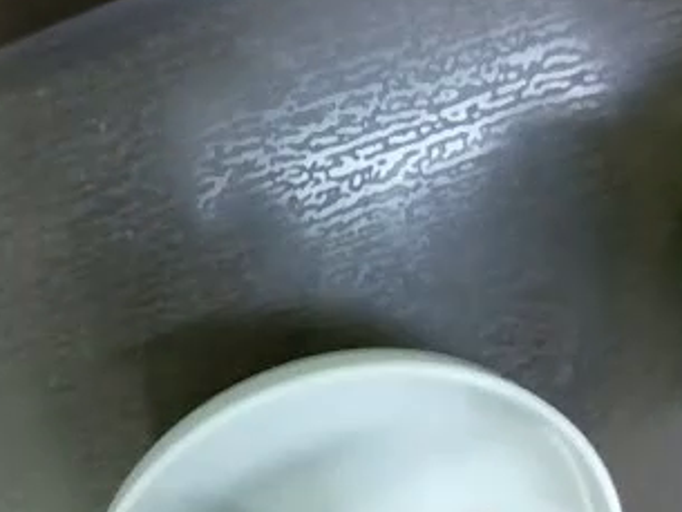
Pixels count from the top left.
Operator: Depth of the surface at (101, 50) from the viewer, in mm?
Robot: 163 millimeters.
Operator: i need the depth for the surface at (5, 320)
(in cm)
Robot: 16.8 centimeters.
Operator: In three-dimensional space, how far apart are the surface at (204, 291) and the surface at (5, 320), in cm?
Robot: 4.5 centimeters.
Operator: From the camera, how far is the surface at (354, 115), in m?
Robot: 0.181 meters.
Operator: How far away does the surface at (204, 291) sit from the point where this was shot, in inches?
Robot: 7.0 inches.
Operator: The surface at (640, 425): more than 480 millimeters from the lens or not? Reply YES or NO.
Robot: NO.
